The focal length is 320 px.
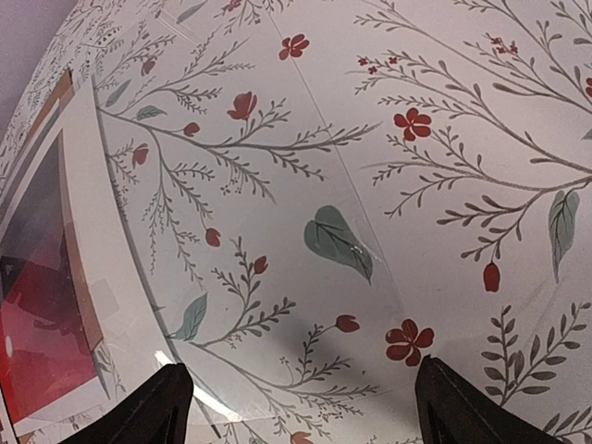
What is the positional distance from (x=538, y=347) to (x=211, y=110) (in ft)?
0.59

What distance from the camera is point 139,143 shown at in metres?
0.17

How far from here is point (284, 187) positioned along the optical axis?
0.423ft

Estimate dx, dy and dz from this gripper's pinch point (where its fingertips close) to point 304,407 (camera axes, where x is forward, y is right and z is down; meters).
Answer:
(0.016, 0.001, 0.021)

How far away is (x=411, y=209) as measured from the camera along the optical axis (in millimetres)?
108

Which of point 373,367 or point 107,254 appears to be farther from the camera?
point 107,254

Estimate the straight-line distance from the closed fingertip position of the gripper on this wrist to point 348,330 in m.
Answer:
0.03

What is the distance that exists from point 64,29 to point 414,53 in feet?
1.69

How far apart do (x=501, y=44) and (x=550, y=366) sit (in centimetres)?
13.0

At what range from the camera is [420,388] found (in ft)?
0.31

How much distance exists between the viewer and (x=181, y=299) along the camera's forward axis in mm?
140

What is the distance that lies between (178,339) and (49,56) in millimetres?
477

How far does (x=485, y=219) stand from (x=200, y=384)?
138 millimetres

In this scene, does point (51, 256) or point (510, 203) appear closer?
point (510, 203)

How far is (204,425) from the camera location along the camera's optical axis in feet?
0.40

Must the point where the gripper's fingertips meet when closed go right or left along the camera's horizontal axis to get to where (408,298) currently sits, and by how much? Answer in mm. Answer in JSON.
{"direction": "right", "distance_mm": 37}

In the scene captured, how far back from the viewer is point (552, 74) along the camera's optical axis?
9.2 cm

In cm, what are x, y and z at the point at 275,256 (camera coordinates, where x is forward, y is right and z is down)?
(12.5, -0.9, 1.4)

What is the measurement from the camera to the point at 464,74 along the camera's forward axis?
0.353ft

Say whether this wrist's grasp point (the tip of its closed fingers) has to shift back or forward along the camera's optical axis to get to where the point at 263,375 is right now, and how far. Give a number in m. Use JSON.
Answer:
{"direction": "forward", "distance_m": 0.024}

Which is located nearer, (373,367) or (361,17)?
(373,367)

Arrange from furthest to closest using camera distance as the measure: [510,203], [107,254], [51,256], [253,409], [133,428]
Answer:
[51,256] > [107,254] > [253,409] > [510,203] > [133,428]

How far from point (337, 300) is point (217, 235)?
2.37 inches

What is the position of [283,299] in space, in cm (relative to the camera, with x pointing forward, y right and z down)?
(12.0, -0.6, 3.1)

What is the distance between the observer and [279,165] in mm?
132

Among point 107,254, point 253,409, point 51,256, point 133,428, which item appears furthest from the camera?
point 51,256

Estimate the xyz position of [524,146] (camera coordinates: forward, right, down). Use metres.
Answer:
(0.095, 0.084, -0.027)
